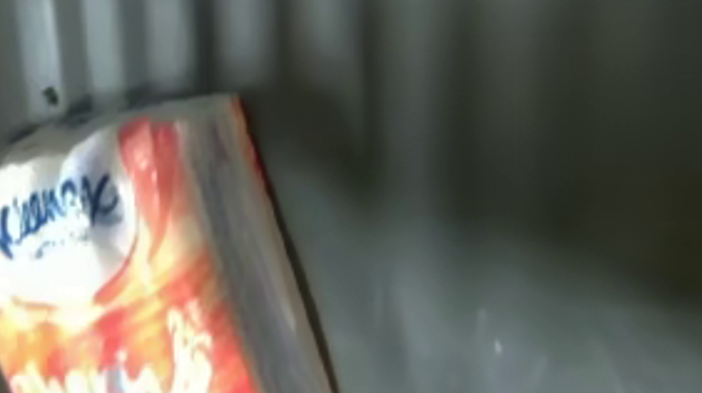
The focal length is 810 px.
Q1. Please report the distance between the lens and point (x=636, y=220). No need to be exact.
A1. 14 centimetres

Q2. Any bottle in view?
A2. no

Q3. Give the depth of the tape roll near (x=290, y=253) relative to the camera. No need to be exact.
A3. not in view

Q4. How far into the scene is the orange Kleenex tissue pack near (x=150, y=327), counting from the camera? No need to be exact.
A4. 13 centimetres

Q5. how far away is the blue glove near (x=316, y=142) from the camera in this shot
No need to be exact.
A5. not visible

